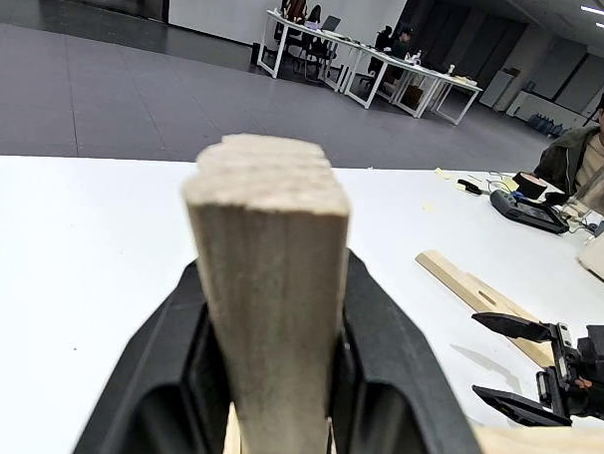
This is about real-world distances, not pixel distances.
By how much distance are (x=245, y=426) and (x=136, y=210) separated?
1.311 ft

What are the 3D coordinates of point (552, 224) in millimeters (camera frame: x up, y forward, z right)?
(7, 843, 687)

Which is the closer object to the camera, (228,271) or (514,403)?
(228,271)

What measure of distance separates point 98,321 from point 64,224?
0.490 feet

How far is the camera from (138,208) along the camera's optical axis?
40.9cm

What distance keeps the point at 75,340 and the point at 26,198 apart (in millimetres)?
221

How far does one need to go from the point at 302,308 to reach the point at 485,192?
42.50 inches

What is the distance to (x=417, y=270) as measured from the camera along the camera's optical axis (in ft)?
1.652

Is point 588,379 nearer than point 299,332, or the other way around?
point 299,332

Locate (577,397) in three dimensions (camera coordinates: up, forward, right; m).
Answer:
(-0.159, 0.277, 0.257)

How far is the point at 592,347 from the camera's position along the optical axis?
0.276m

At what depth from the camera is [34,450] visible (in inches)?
7.35

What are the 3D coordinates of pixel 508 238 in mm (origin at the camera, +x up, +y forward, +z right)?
(-30, 731, 493)

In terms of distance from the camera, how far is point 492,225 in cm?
77.3

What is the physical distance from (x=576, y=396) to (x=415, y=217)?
0.426m

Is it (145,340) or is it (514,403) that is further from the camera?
(514,403)

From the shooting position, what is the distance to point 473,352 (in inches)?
15.52

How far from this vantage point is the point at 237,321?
0.057 m

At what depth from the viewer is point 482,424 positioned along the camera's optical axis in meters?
0.308

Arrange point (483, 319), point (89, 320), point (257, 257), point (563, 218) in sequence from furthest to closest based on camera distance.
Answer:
point (563, 218), point (483, 319), point (89, 320), point (257, 257)

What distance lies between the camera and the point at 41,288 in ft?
0.915

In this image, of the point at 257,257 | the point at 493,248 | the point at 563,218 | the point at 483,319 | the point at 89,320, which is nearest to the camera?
the point at 257,257
